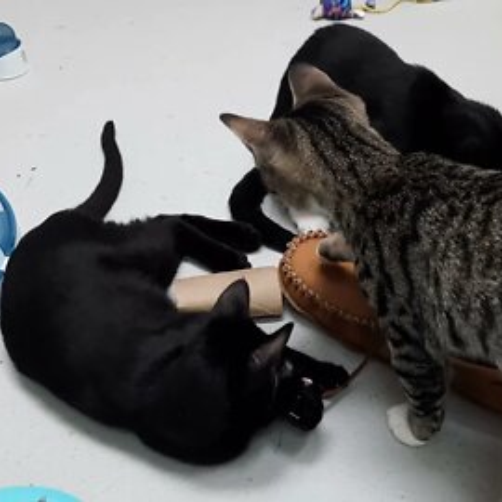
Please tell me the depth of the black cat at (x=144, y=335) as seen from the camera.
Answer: Along the camera's viewing axis, the black cat at (x=144, y=335) is 114.2 cm out.
